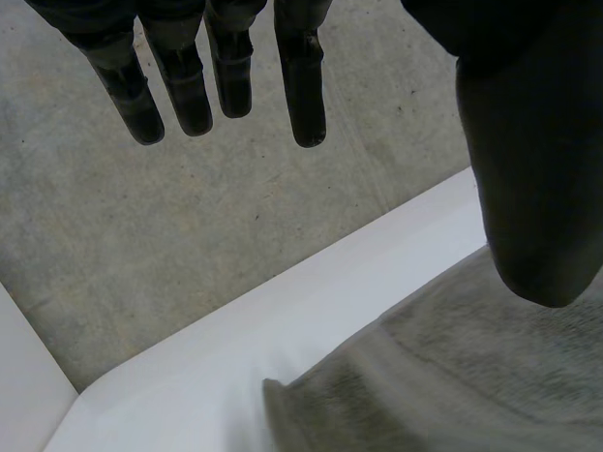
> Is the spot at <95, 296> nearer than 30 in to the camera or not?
yes
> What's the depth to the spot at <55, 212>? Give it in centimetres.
around 54.2 cm
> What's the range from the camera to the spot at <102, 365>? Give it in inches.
around 22.5 in
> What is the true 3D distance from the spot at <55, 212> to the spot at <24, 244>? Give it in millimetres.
around 61 mm
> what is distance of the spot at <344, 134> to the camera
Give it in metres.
around 0.641 m
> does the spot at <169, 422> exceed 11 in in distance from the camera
yes
